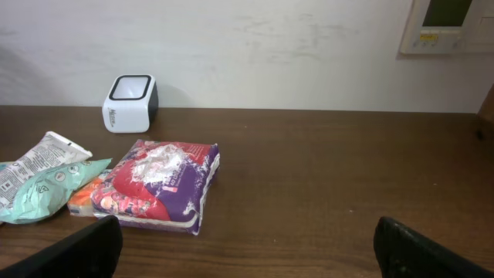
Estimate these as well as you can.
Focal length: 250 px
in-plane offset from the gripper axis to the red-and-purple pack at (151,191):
0.10 m left; 0.10 m down
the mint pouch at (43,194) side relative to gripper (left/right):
left
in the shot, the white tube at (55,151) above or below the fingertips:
above
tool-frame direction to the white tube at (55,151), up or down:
down
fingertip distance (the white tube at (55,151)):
0.41 m
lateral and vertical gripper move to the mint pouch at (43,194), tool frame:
0.24 m left; 0.11 m down
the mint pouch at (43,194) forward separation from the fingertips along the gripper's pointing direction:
0.16 m
